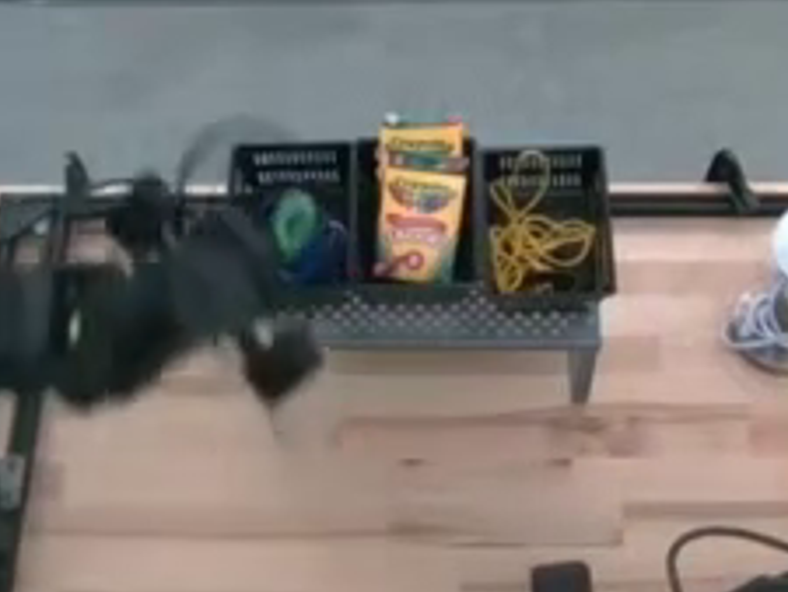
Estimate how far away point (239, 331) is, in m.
0.812
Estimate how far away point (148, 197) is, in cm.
78.7
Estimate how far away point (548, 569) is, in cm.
84.8
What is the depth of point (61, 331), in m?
0.687
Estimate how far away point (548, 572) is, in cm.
84.5
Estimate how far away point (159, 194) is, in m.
0.788
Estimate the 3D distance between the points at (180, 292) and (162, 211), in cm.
14.3
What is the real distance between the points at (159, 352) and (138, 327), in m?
0.020
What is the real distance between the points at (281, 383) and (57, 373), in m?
0.179
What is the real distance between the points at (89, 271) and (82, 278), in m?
0.010
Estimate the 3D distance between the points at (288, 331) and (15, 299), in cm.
19.5
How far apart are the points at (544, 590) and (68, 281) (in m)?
0.410
